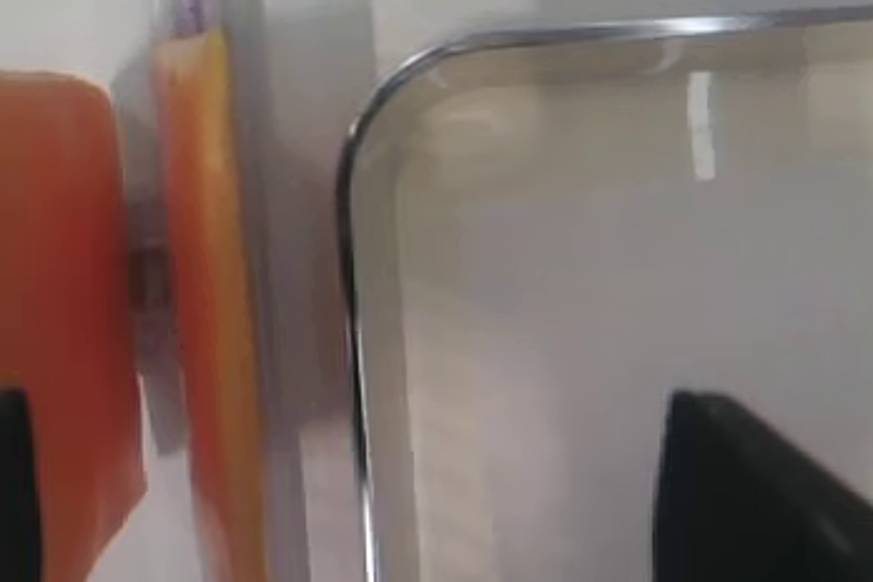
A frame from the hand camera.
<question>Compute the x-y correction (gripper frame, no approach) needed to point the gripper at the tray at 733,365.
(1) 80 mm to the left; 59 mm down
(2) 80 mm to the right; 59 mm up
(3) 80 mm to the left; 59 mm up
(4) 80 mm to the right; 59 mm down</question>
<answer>4</answer>
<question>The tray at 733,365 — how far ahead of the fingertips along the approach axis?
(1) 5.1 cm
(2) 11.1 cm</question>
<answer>2</answer>
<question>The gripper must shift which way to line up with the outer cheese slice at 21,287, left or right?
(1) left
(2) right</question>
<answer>1</answer>
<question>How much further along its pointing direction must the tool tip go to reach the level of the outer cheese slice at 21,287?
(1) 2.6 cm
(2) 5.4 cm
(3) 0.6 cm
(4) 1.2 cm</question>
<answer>2</answer>
